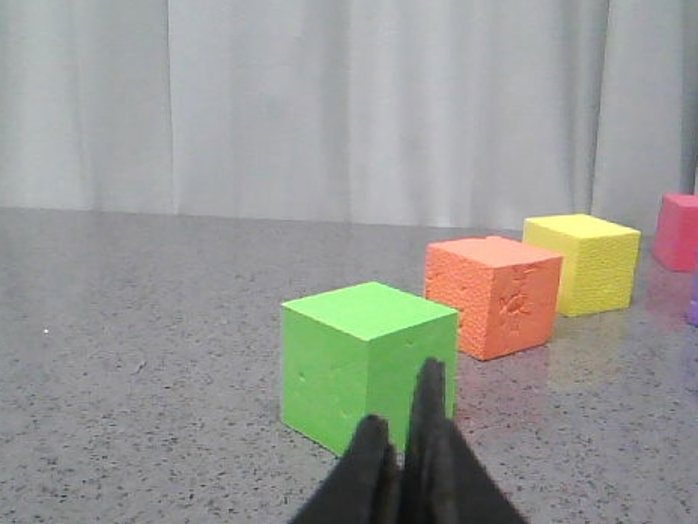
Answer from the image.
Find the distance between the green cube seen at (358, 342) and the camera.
31.0 cm.
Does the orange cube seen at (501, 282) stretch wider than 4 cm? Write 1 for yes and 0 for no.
1
